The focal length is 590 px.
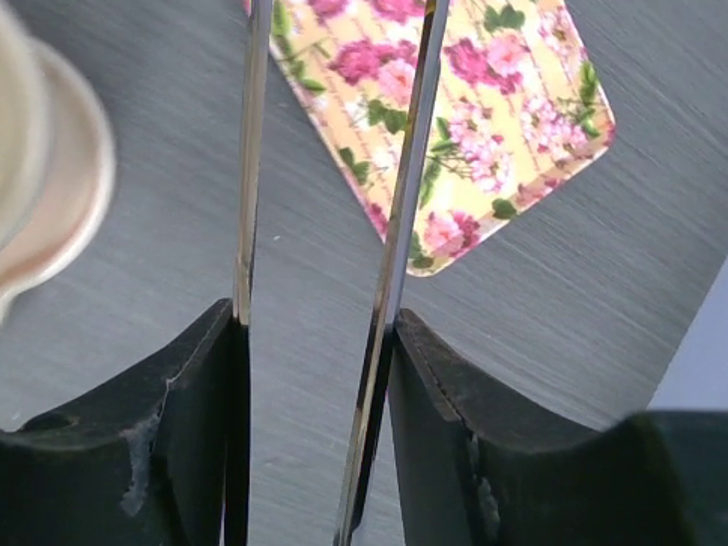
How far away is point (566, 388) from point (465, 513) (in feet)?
1.58

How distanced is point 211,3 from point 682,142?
0.41 m

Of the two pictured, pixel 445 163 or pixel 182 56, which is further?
pixel 445 163

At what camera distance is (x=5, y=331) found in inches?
14.00

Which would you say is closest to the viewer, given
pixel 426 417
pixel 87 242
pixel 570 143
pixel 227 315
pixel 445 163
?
pixel 426 417

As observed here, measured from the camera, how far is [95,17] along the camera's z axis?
13.57 inches

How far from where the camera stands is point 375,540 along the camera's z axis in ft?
1.55

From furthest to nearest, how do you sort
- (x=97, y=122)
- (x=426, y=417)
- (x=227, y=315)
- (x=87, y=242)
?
1. (x=87, y=242)
2. (x=97, y=122)
3. (x=227, y=315)
4. (x=426, y=417)

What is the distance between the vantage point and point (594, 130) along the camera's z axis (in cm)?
47.6

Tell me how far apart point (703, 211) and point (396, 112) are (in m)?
0.31

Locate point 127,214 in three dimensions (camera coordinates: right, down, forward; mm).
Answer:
(-153, -38, 370)

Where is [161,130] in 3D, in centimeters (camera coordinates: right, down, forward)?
(-13.1, -9.3, 36.9)

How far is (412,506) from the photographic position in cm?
10.0

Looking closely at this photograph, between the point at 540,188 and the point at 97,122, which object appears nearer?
the point at 97,122

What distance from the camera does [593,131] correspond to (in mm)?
477

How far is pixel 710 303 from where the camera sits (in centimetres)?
55.7

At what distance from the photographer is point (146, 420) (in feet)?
0.24

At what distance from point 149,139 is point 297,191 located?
104mm

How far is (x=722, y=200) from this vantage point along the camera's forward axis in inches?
21.35

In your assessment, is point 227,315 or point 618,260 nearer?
point 227,315

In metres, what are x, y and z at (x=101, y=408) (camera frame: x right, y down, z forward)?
(-0.035, 0.018, 0.078)

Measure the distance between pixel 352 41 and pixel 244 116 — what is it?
93 mm

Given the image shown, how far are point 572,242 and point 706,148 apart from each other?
0.16m
